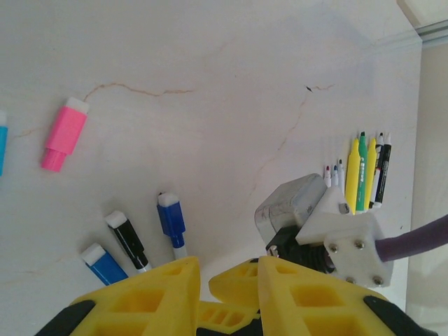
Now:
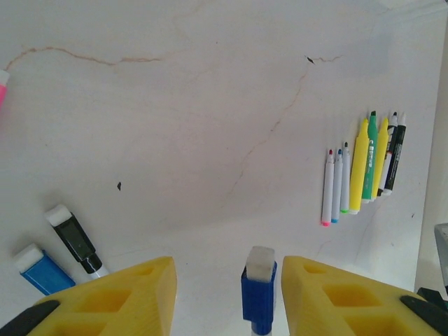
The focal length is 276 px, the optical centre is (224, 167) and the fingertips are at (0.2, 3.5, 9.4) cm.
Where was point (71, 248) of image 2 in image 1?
[126, 247]
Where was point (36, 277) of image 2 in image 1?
[100, 269]
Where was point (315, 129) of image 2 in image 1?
[314, 147]
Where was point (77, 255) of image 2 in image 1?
[130, 252]
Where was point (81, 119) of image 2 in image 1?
[133, 140]
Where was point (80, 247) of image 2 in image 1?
[133, 246]
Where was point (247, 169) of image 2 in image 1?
[259, 182]
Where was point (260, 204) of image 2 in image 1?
[270, 212]
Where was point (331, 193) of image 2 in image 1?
[329, 204]
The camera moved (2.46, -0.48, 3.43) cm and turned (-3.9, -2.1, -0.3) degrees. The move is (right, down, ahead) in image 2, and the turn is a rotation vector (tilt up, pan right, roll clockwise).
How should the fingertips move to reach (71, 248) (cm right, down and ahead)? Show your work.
Same point in image 1: (126, 247)
Lens distortion: small
With the camera's turn undone = (126, 247) rotated by (3.9, 2.1, 0.3) degrees = (138, 226)
Shift in x = 138 - 71 = 67 px
Pixels from centre = 138 - 224 = -86 px
Depth = (focal length * move right - pixels from centre * move ahead) / shift = (276 * 2.46 - (-86) * 3.43) / 67 = (678.96 - (-294.98)) / 67 = 973.94 / 67 = 14.5 cm
Right of the camera = (x - centre x) * depth / focal length = (71 - 224) * 14.5 / 276 = -8.0 cm
Down from the camera = (y - centre y) * depth / focal length = (248 - 167) * 14.5 / 276 = 4.3 cm
From the fingertips = (right, down, depth) - fingertips = (-8.0, 4.3, 14.5) - (0.2, 3.5, 9.4) = (-8.2, 0.8, 5.1) cm
Between the fingers? no
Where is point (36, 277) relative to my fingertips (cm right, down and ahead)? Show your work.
Same point in image 1: (100, 269)
Lens distortion: small
With the camera's turn undone = (100, 269) rotated by (3.9, 2.1, 0.3) degrees = (114, 246)
Shift in x = 114 - 36 = 78 px
Pixels from centre = 114 - 224 = -110 px
Depth = (focal length * move right - pixels from centre * move ahead) / shift = (276 * 2.46 - (-110) * 3.43) / 78 = (678.96 - (-377.3)) / 78 = 1056.26 / 78 = 13.5 cm
Right of the camera ≈ -9.3 cm
Down from the camera ≈ 5.5 cm
From the fingertips = (right, down, depth) - fingertips = (-9.3, 5.5, 13.5) - (0.2, 3.5, 9.4) = (-9.5, 2.0, 4.1) cm
Between the fingers? no
